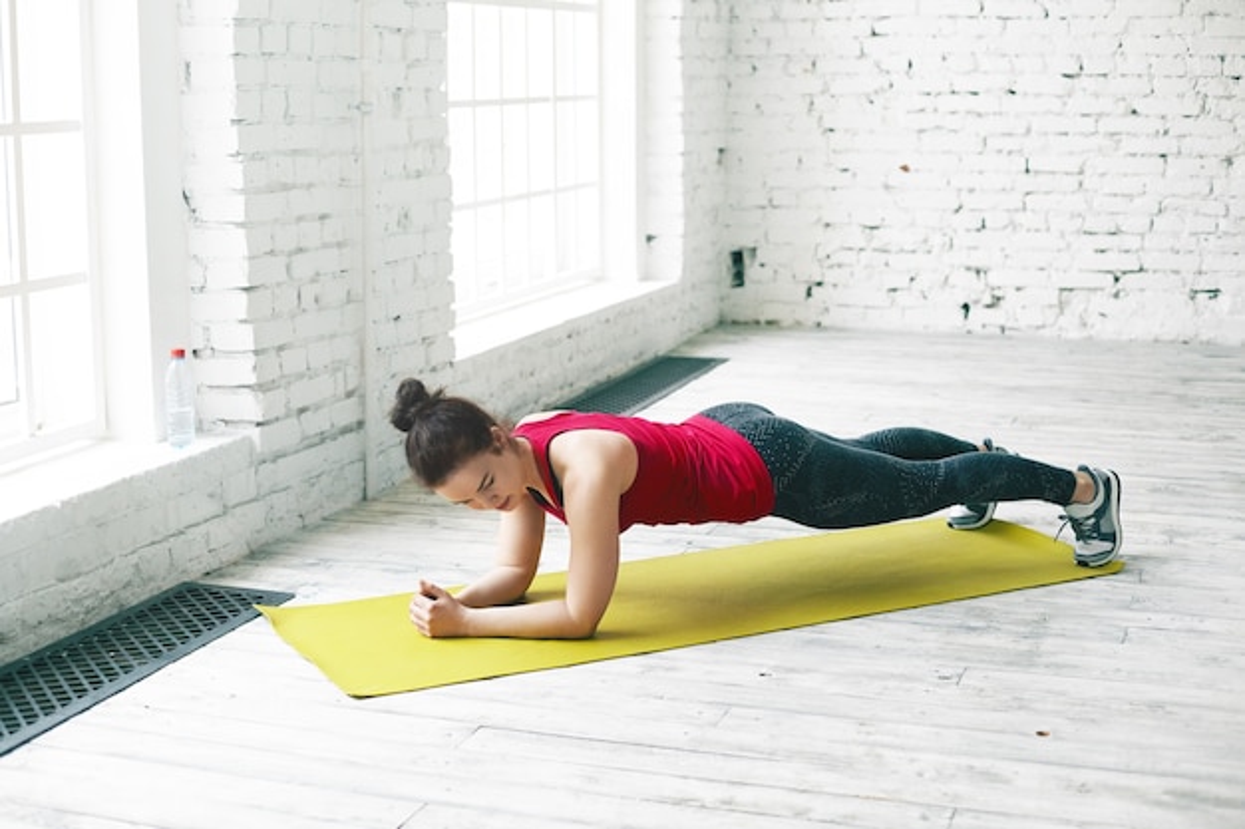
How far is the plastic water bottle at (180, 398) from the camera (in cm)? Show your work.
Edges: (176, 348), (182, 447)
True span ≈ 21.7 cm
Span in pixels = √((182 - 176)² + (447 - 348)²) = 99 px
Focal length ≈ 1730 px
Distance = focal length × true span / span in pixels = 1730 × 21.7 / 99 = 379.2 cm
